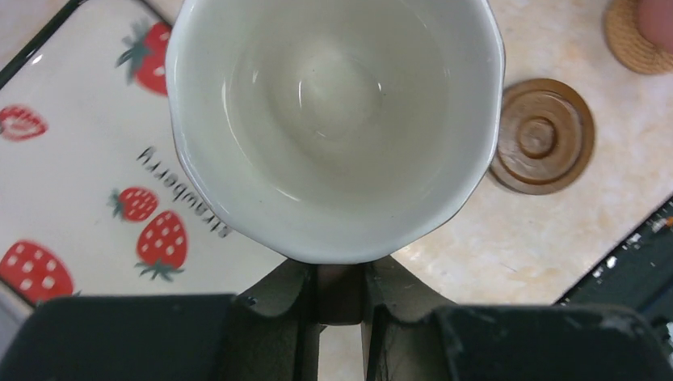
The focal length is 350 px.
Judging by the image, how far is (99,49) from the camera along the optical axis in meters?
0.311

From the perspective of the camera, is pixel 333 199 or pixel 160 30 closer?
pixel 333 199

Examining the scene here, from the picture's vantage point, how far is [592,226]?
339 mm

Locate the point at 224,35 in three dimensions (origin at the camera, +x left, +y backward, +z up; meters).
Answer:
(0.030, -0.092, 0.041)

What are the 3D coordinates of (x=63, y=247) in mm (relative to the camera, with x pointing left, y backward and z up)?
(249, -319, -52)

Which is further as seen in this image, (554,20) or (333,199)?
(554,20)

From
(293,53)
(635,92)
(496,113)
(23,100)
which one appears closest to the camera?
(496,113)

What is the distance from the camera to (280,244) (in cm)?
9.6

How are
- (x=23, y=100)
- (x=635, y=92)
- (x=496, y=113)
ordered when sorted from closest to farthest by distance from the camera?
(x=496, y=113) → (x=23, y=100) → (x=635, y=92)

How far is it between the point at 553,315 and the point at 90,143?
37.7 cm

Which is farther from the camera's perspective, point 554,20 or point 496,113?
point 554,20

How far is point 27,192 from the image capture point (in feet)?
1.033

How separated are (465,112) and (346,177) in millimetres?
39

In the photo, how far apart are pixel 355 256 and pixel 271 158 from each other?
39mm

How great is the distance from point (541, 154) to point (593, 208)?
8.0 centimetres

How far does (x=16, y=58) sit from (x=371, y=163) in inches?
14.51

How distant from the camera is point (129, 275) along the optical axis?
1.058ft

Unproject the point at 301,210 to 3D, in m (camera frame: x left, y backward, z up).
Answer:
(0.010, -0.102, -0.006)

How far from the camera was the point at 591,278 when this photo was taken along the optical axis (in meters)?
0.340

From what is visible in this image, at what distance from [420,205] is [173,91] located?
70 millimetres

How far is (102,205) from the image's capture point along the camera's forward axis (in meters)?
0.319

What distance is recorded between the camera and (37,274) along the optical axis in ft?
1.040

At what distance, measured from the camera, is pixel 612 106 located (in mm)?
334
